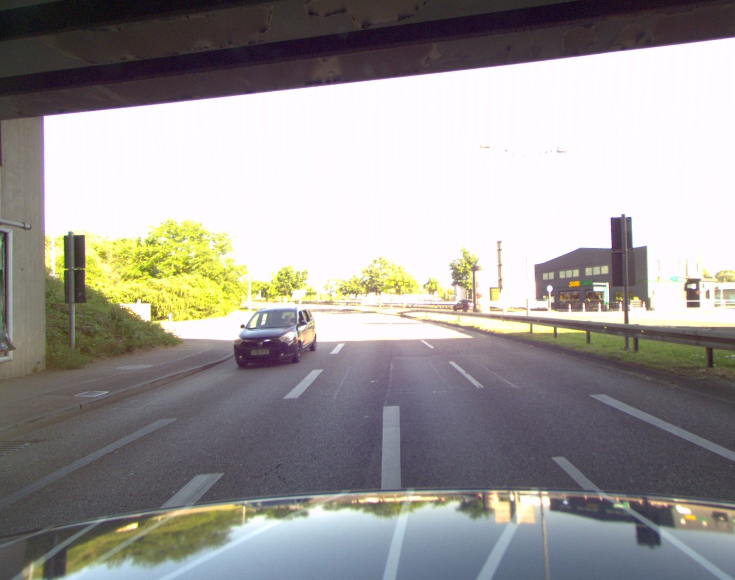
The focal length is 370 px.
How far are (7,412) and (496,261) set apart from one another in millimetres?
22309

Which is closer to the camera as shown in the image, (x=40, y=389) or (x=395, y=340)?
(x=40, y=389)

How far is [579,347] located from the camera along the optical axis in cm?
974

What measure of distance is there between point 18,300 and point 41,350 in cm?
125

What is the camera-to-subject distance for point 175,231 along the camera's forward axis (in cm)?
5921

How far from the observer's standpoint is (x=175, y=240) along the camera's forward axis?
57.1m

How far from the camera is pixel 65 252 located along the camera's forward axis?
10684 millimetres

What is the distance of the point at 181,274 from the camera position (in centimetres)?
5749

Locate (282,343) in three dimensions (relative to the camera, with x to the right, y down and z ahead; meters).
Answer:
(-2.18, 1.47, 10.33)

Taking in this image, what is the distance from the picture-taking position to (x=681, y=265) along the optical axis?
128ft

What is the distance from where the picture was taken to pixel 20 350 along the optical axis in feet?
29.3

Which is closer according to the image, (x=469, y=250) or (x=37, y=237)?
(x=37, y=237)

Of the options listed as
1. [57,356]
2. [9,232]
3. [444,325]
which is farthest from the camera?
[444,325]

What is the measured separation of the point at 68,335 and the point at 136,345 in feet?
5.20

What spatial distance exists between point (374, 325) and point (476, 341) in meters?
15.3

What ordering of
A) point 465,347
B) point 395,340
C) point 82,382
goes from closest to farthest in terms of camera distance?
point 82,382 < point 465,347 < point 395,340

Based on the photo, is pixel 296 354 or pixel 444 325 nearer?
pixel 296 354

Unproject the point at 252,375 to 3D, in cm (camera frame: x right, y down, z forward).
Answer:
(-290, 224, 1001)

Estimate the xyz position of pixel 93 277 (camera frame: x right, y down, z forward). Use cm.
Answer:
(-3133, -134, 4770)

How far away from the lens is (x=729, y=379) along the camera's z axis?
554cm

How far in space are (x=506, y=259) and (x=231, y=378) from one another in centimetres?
1910

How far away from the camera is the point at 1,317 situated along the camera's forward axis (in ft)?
27.5

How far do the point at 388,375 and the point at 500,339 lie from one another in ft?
25.6
